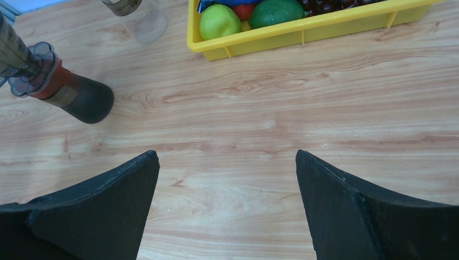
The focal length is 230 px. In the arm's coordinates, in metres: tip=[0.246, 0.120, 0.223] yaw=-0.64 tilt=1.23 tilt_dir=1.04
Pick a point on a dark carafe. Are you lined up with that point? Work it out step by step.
Dark carafe: pixel (82, 99)
Where the gripper would land if it went straight down: (266, 186)
Gap right in the image ~ -0.321 m
Gap up in the image ~ 0.158 m
Image right, in the arm's axes = (cos(yaw), sin(yaw)) = (cos(-0.64), sin(-0.64)) = (0.802, -0.597)
Image up, in the arm's axes = (-sin(yaw), cos(yaw)) = (0.597, 0.802)
Move = gap right * image right + gap up * image up = -0.321 * (0.802, -0.597) + 0.158 * (0.597, 0.802) = (-0.163, 0.318) m
New position = tip + move = (0.246, 0.120) + (-0.163, 0.318) = (0.083, 0.438) m
Length of the move = sqrt((-0.163)**2 + 0.318**2) = 0.357 m
Lined up (within 0.02 m)? 0.357 >= 0.02, so no
